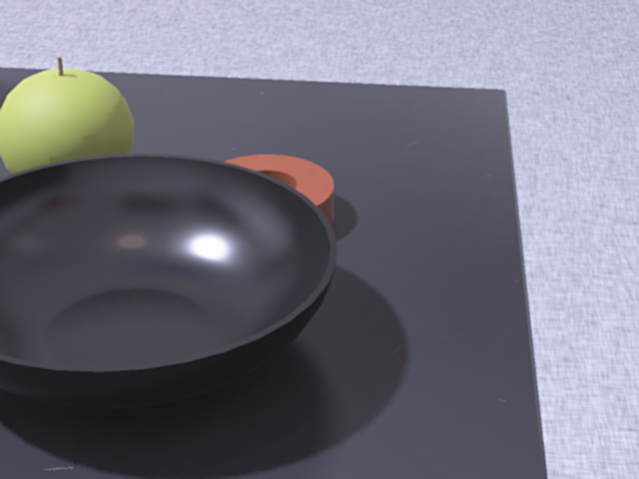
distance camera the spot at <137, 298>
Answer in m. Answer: 0.60 m.
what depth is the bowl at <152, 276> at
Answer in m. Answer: 0.61 m.
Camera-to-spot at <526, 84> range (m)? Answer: 2.99 m.
